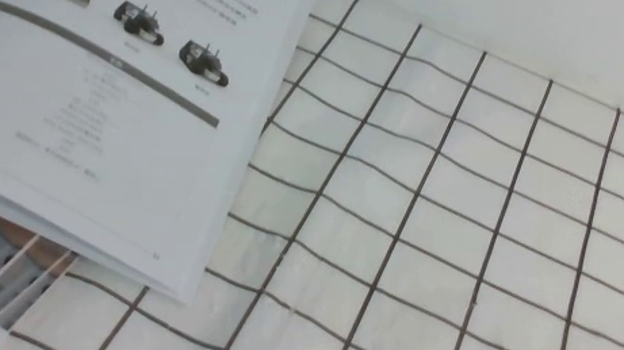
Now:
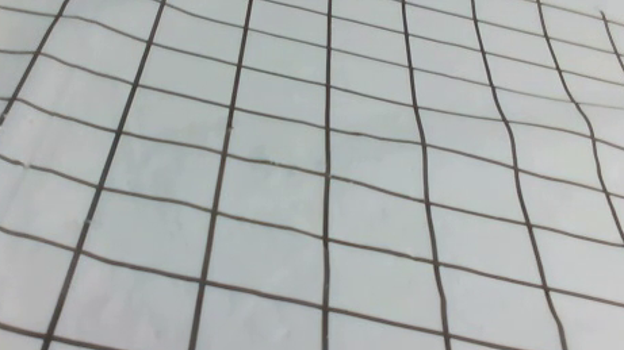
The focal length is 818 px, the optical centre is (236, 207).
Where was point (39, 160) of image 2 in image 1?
[304, 305]
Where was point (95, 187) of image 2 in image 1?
[344, 342]
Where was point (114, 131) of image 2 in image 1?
[369, 286]
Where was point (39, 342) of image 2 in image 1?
out of view
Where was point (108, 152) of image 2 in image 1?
[361, 307]
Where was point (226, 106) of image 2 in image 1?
[475, 276]
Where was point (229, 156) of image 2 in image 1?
[467, 333]
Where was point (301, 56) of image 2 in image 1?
[558, 230]
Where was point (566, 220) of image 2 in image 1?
out of view
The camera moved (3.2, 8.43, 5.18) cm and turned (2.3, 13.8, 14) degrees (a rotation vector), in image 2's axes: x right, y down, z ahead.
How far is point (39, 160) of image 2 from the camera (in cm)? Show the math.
Same point in image 1: (304, 305)
Lens distortion: small
With the camera's turn undone = (304, 305) rotated by (-2.3, -13.8, -14) degrees = (134, 344)
Shift in y = 344 - 160 = 184 px
Pixels from centre = 344 - 207 = 137 px
Depth = (focal length · move down - pixels from centre · move ahead) / shift = (818 · 8.43 - 137 · 5.18) / 184 = (6895.74 - 709.66) / 184 = 6186.08 / 184 = 33.6 cm
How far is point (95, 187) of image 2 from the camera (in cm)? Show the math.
Same point in image 1: (344, 342)
Lens distortion: small
With the camera's turn undone = (344, 342) rotated by (-2.3, -13.8, -14) degrees = (182, 368)
Shift in y = 368 - 187 = 181 px
Pixels from centre = 368 - 207 = 161 px
Depth = (focal length · move down - pixels from centre · move ahead) / shift = (818 · 8.43 - 161 · 5.18) / 181 = (6895.74 - 833.98) / 181 = 6061.76 / 181 = 33.5 cm
